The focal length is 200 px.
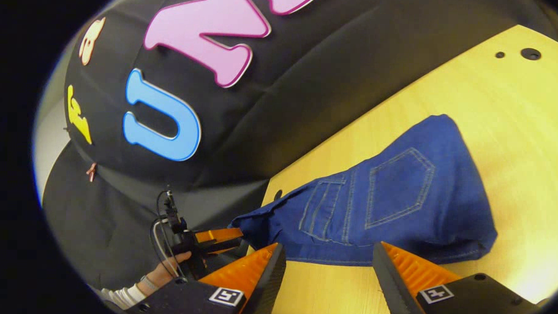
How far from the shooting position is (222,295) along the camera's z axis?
0.066 metres

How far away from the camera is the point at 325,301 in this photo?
0.253 meters

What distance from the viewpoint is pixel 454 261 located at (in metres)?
0.126

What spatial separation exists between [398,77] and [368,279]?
0.459 m

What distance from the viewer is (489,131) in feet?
0.498

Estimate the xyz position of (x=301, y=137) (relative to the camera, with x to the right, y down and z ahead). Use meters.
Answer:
(0.062, -0.063, 0.558)

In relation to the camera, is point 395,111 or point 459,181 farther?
point 395,111

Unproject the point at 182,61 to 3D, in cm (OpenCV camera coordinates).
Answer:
(-24.2, -24.7, 37.2)

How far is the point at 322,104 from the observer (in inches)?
17.76

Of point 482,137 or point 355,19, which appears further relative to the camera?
point 355,19

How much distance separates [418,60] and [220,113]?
1.641 feet

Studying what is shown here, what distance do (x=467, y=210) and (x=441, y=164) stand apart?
0.083 m

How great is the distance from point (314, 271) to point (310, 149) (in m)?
0.401

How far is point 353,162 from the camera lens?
1.347ft

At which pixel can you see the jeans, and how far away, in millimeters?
(394, 199), 241 millimeters

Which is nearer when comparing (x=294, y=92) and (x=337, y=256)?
(x=337, y=256)

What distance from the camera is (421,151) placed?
9.24 inches

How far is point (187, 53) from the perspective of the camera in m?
0.353
